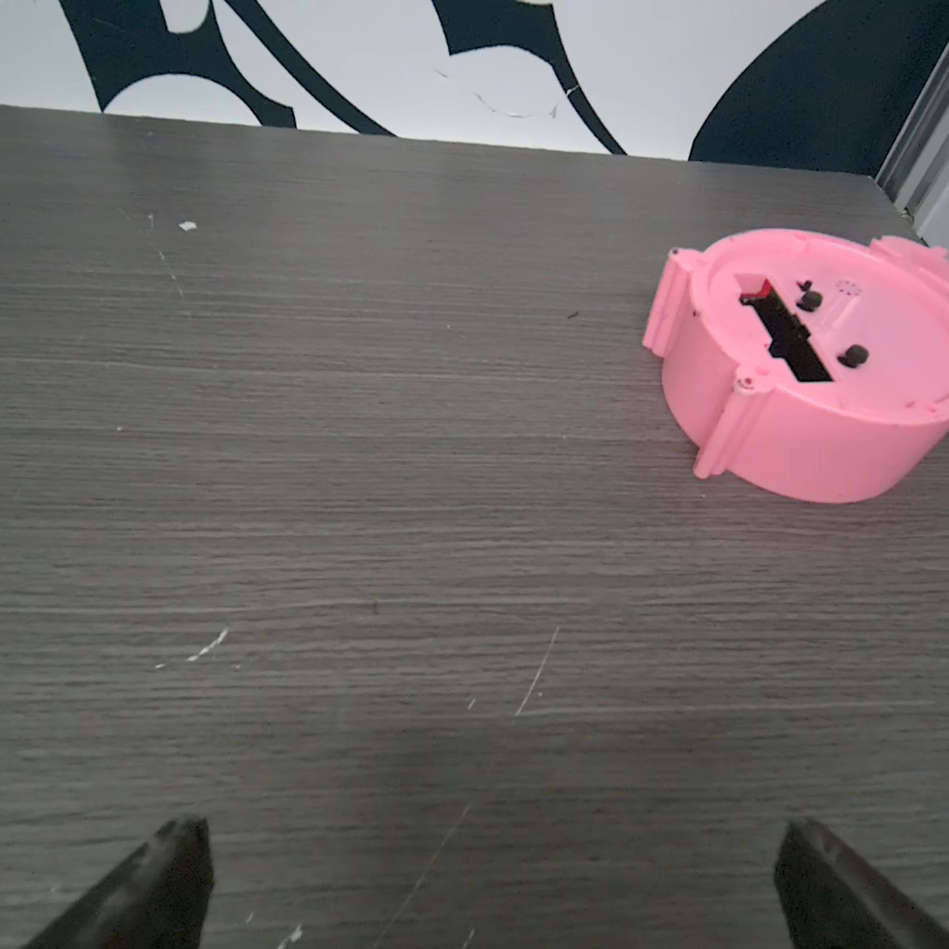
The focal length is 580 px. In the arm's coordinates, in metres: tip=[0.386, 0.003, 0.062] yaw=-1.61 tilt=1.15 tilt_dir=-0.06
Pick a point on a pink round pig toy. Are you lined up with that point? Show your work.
Pink round pig toy: pixel (831, 365)
Going straight down, the gripper lands at: (532, 897)
Gap right in the picture ~ 0.095 m
Gap up in the picture ~ 0.136 m
Picture right, in the arm's axes = (cos(yaw), sin(yaw)) = (cos(-1.61), sin(-1.61)) = (-0.039, -0.999)
Picture up, in the arm's axes = (-sin(yaw), cos(yaw)) = (0.999, -0.039)
Move = gap right * picture right + gap up * picture up = 0.095 * (-0.039, -0.999) + 0.136 * (0.999, -0.039) = (0.132, -0.100) m
Target = tip + move = (0.386, 0.003) + (0.132, -0.100) = (0.518, -0.097) m
Distance to move = sqrt(0.132**2 + (-0.100)**2) = 0.166 m
Lined up (within 0.02 m)? 0.166 >= 0.02, so no
